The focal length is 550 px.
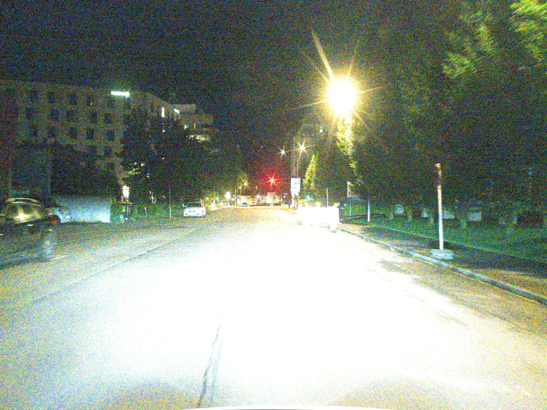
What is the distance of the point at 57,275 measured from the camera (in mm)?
10778

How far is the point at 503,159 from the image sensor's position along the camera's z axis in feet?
51.1

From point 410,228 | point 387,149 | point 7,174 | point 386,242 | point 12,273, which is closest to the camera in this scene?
point 12,273

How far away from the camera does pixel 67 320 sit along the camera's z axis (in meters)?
6.81

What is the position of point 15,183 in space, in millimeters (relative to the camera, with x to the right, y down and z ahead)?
(-17444, -1361, 37130)

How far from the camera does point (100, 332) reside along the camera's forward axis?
6215 mm

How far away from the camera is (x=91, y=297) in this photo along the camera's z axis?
8533mm

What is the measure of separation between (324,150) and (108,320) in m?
52.9

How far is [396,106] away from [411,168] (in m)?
2.61

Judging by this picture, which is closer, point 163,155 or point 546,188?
point 546,188

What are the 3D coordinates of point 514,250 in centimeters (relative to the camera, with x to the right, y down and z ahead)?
(689, 124, 1589)

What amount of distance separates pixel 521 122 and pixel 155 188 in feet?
139

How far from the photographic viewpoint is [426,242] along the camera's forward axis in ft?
64.0

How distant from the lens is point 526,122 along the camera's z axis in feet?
48.3

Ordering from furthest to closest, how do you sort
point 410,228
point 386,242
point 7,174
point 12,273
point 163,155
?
point 163,155
point 7,174
point 410,228
point 386,242
point 12,273

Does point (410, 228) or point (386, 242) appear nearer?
point (386, 242)

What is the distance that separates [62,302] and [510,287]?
7901 millimetres

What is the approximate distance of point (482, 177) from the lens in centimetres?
1947

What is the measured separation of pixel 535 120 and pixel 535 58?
357 cm

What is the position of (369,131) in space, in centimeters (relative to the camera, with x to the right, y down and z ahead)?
(491, -359, 2835)

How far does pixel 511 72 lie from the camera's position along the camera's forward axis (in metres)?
15.4

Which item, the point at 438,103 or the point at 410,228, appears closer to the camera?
the point at 438,103

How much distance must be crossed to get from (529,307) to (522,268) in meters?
4.19
